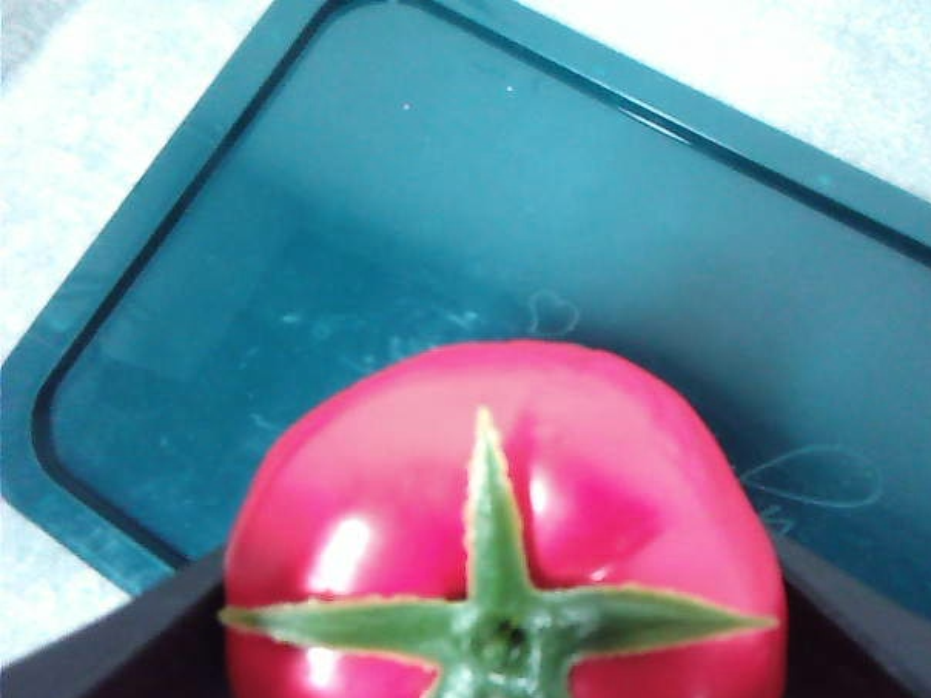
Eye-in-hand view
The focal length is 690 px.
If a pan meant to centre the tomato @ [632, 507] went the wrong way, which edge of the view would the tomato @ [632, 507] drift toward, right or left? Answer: right
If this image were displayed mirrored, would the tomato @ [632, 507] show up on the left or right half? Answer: left
